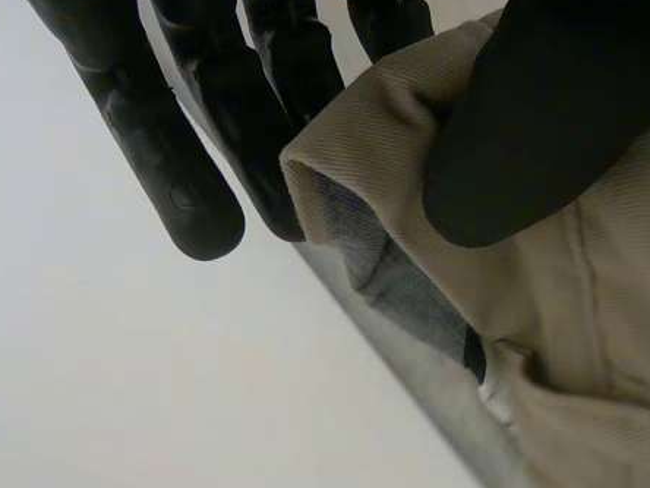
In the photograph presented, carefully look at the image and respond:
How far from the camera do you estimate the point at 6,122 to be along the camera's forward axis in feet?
2.44

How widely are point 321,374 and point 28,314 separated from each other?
372 millimetres

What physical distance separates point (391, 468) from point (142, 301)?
34.9 centimetres

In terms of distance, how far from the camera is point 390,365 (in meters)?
0.64

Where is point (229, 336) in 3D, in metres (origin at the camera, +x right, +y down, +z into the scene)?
(-0.111, 0.108, 0.679)

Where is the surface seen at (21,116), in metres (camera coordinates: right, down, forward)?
(-0.380, -0.160, 0.740)

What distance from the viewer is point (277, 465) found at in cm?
66.0

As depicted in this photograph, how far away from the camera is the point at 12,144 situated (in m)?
0.74

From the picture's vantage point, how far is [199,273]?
0.69 meters

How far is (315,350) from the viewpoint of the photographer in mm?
651

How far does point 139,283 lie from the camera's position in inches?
27.69

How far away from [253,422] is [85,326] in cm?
23.8

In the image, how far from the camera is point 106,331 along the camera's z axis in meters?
0.71

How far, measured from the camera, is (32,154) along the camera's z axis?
73.6cm

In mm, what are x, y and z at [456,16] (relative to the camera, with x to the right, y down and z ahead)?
(140, -242, 604)

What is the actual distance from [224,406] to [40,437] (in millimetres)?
236

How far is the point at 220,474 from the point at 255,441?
0.06 meters

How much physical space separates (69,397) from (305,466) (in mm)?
300
